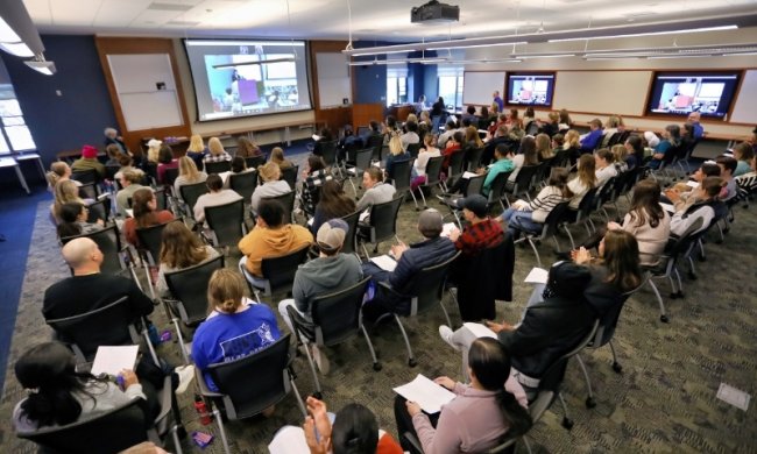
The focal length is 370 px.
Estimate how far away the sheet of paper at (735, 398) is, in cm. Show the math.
Opposite edges: (717, 389), (749, 403)
Physical size ≈ 25.4 cm
Size in pixels = sqrt((749 - 717)^2 + (403 - 389)^2) = 35 px
Depth = focal length * physical size / size in pixels = 370 * 25.4 / 35 = 268.5 cm
